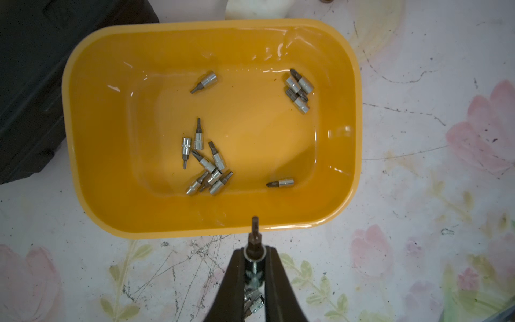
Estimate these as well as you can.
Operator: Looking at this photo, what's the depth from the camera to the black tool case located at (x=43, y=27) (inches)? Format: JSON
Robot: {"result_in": 5.6}
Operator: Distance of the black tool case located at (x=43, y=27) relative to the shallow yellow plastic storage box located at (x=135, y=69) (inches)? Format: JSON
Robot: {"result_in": 2.5}
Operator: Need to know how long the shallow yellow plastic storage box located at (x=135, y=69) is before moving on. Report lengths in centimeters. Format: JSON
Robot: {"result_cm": 24.3}
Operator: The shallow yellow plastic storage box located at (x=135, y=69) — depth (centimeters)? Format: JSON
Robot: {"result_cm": 18.6}
